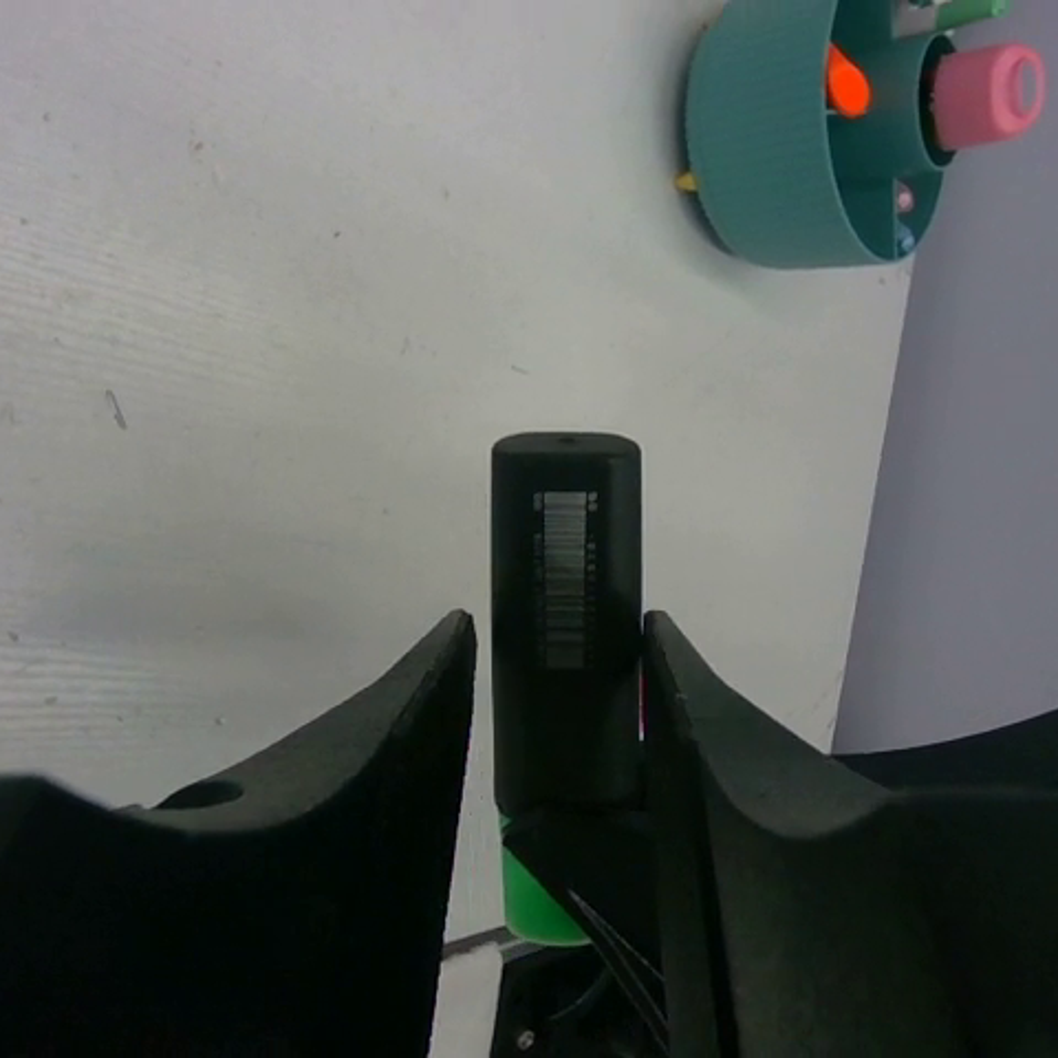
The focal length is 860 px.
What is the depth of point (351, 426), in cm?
33.4
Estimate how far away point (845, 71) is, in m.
0.381
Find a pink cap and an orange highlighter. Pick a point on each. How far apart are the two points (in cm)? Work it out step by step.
Pink cap: at (981, 104), depth ≈ 38.8 cm
Orange highlighter: at (849, 89), depth ≈ 38.4 cm
Gap across the image ≈ 6.2 cm
Depth gap = 38.8 - 38.4 = 0.4 cm
Distance = √(gap across the image² + depth gap²) = √(6.2² + 0.4²) = 6.2 cm
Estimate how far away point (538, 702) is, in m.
0.147
